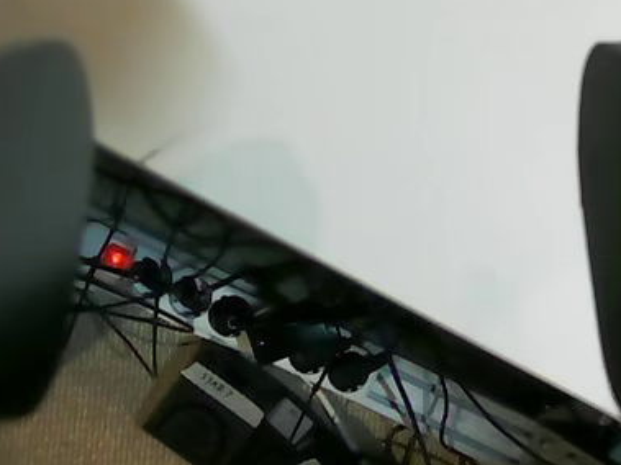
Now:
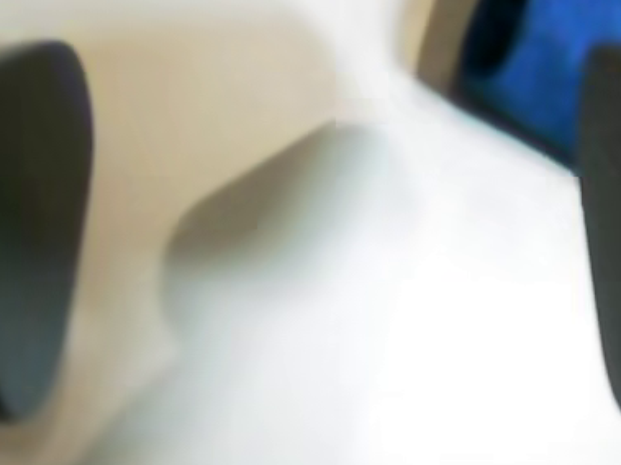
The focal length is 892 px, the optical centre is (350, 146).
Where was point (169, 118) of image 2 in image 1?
out of view
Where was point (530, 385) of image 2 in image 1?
out of view
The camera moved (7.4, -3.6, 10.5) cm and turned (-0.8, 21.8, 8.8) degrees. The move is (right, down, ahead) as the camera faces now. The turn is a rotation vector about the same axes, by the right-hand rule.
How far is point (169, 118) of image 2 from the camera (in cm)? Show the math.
Match in image 1: out of view, so can't triangulate
Depth ≈ 12.3 cm
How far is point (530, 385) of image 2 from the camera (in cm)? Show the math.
Match in image 1: out of view, so can't triangulate
Depth ≈ 14.7 cm
